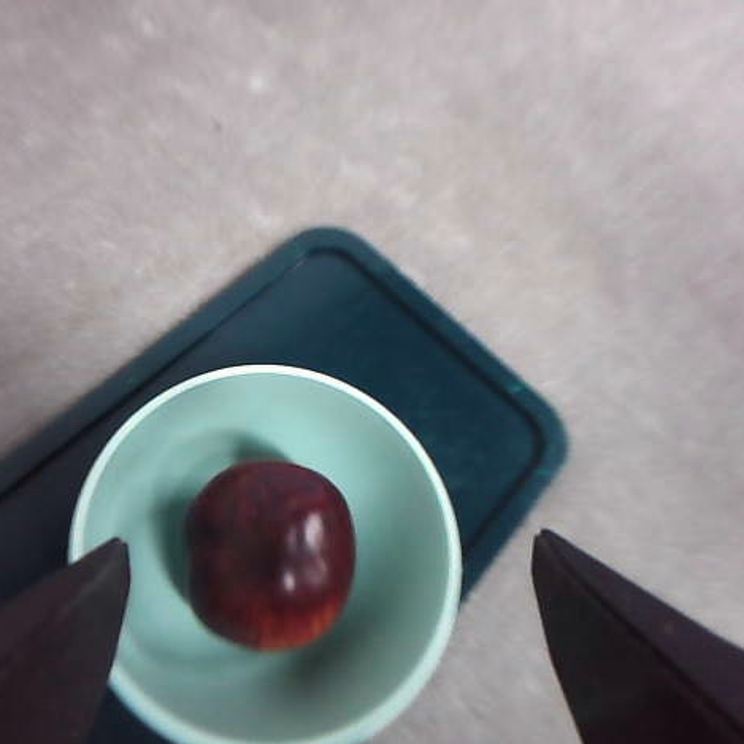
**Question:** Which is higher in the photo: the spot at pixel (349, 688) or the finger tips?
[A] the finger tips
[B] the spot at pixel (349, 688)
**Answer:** [A] the finger tips

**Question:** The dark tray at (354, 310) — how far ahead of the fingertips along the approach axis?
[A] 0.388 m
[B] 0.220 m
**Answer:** [B] 0.220 m

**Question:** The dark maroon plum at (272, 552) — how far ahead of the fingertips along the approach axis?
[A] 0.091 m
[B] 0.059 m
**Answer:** [A] 0.091 m

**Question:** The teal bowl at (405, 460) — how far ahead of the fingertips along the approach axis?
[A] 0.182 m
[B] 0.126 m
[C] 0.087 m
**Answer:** [B] 0.126 m

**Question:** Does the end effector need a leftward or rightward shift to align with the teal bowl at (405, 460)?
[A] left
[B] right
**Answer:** [B] right

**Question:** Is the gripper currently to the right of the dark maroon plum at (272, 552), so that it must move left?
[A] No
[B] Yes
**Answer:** [B] Yes

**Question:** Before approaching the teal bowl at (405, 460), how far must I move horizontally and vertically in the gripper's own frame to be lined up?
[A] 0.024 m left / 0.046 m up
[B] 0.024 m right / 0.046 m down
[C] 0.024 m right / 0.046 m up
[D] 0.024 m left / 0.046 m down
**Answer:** [B] 0.024 m right / 0.046 m down

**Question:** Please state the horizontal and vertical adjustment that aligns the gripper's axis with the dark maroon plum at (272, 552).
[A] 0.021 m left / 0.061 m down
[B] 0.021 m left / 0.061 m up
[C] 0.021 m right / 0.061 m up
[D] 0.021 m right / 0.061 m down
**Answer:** [A] 0.021 m left / 0.061 m down

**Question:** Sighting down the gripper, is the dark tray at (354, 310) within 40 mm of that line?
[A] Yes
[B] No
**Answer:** [A] Yes

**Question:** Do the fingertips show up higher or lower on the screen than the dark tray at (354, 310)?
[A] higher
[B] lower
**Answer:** [B] lower

